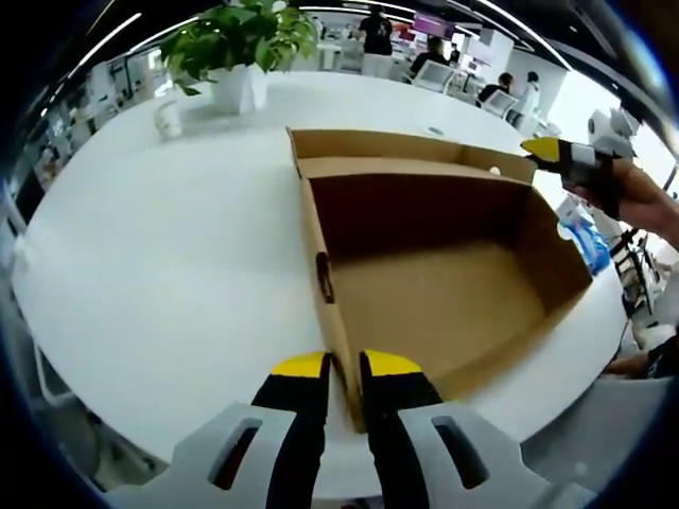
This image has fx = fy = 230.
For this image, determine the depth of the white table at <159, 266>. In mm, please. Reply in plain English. The camera's distance to the white table at <159, 266> comes out to 184 millimetres.
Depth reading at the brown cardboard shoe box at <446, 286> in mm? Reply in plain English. The estimated depth of the brown cardboard shoe box at <446, 286> from the camera is 212 millimetres.
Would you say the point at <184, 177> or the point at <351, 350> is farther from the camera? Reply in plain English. Of the point at <184, 177> and the point at <351, 350>, the one farther from the camera is the point at <184, 177>.
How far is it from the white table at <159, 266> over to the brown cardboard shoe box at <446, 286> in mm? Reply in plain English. Measured point to point, the white table at <159, 266> and the brown cardboard shoe box at <446, 286> are 310 millimetres apart.
